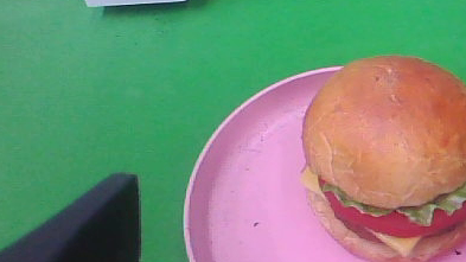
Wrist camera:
For the jaws to reach the pink plate seen at (256, 259), they need to travel 1 in to the left, 7 in down and 8 in forward.
Laterally, the burger seen at (399, 158) lies away from the gripper tips by 2 in to the right.
The approach-axis offset between the TCP and the burger seen at (399, 158) is 7 in.
